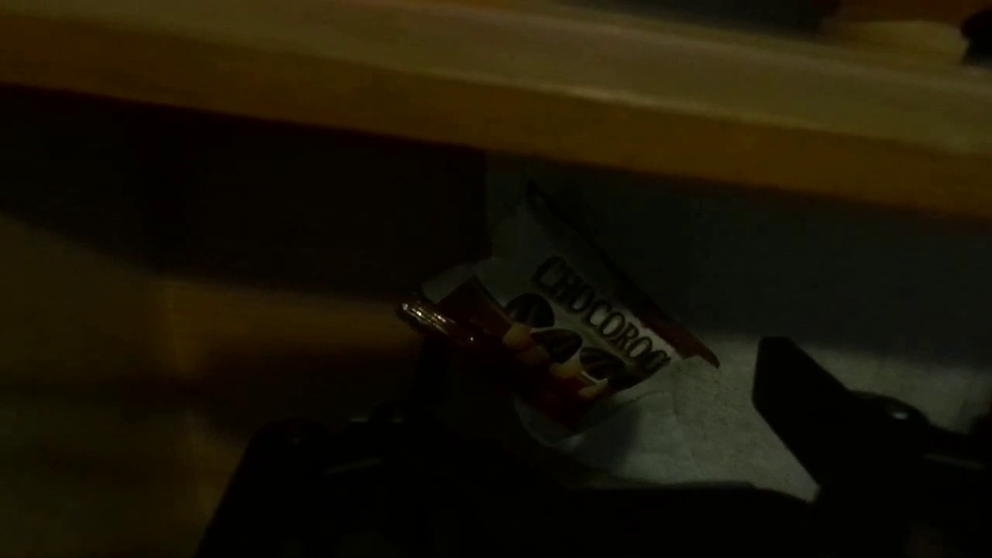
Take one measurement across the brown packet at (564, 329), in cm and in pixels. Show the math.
Actual size ≈ 7.0 cm
Edge pixels: (511, 387), (619, 271)
Apparent size = √((619 − 511)² + (387 − 271)²) = 158 px
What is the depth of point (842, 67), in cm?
9.8
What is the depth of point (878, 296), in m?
0.24
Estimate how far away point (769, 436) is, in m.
0.28
